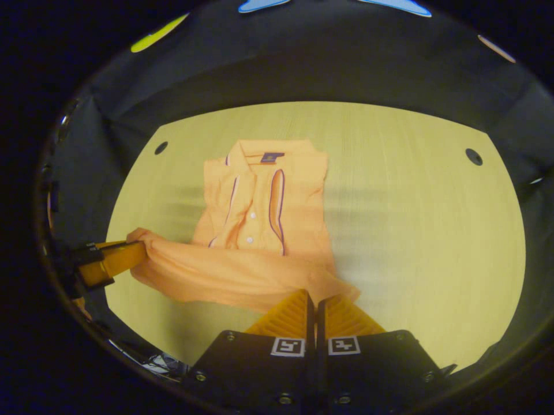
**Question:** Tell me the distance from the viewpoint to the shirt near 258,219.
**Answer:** Somewhere near 296 mm.

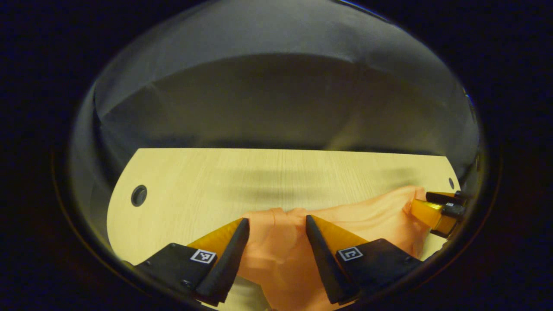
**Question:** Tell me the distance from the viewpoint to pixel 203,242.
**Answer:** Somewhere near 83 mm.

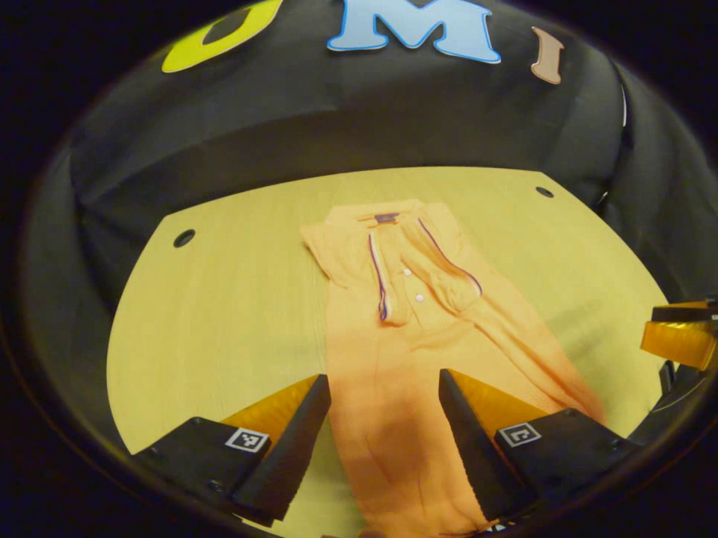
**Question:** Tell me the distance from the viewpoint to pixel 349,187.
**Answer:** Somewhere near 486 mm.

